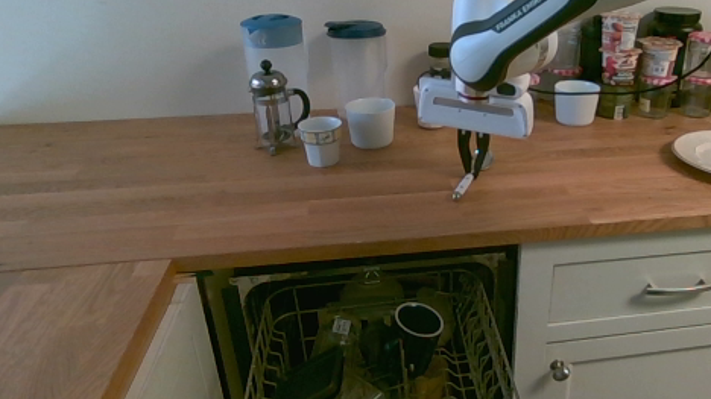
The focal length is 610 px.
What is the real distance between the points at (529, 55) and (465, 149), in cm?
26.1
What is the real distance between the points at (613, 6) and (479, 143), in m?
0.389
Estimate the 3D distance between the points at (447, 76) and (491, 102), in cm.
9.0
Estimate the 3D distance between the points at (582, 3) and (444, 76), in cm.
35.4
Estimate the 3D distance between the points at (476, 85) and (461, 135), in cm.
22.7
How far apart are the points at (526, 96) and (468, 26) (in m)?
0.211
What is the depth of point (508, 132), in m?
1.030
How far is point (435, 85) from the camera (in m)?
1.037
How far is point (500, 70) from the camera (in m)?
0.828
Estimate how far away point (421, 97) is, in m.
1.057
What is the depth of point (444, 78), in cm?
103.8
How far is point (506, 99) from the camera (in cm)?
99.1
